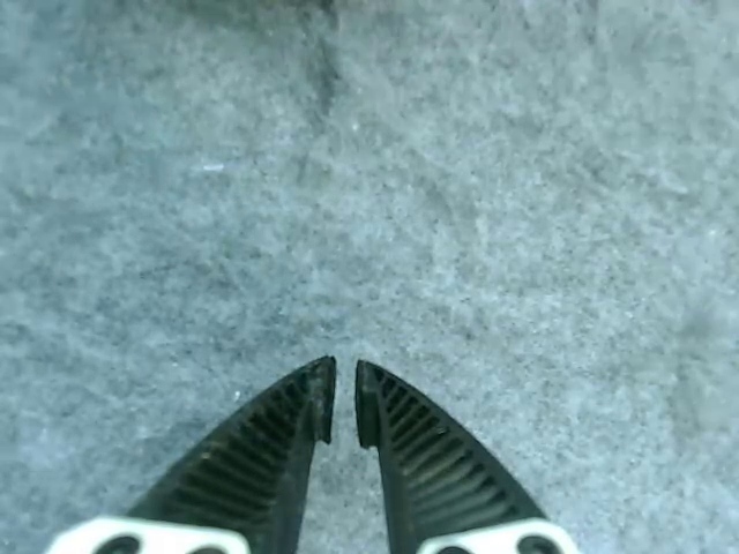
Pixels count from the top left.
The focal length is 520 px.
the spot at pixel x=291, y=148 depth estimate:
132mm.
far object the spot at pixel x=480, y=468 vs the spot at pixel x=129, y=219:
The spot at pixel x=129, y=219.
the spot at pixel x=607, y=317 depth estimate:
142mm.
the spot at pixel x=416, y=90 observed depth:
138mm.
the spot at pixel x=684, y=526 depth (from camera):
141mm.
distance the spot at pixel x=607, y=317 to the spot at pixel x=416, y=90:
80mm.
